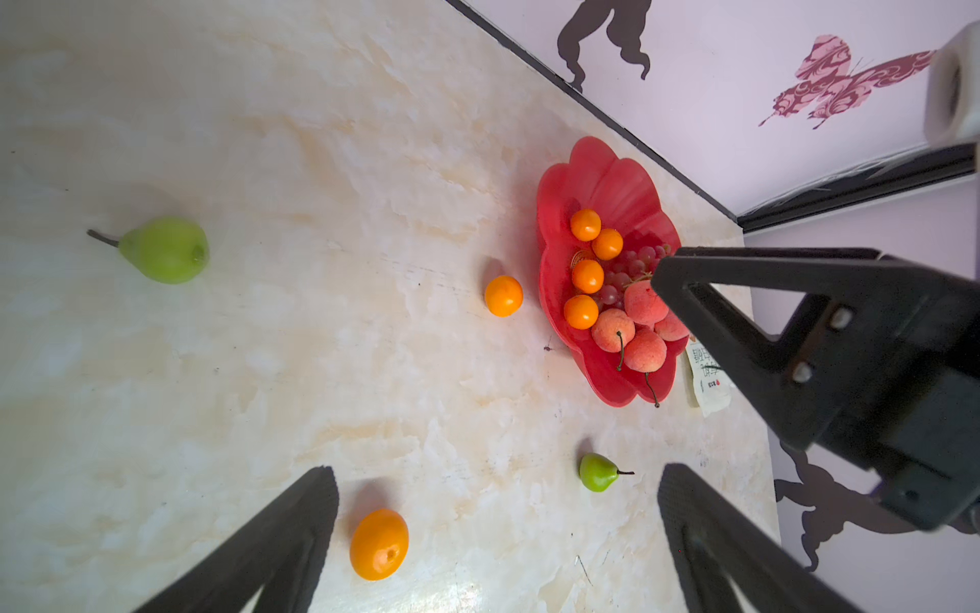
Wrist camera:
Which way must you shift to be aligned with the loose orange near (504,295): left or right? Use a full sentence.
Relative to my fingers, the loose orange near (504,295) is on my right.

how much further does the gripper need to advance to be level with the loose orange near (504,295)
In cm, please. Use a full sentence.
The loose orange near (504,295) lies ahead of the gripper tips, along the gripper axis, by 18.6 cm.

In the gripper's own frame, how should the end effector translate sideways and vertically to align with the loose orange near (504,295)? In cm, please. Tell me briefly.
Go 1.0 cm right and 3.8 cm down.

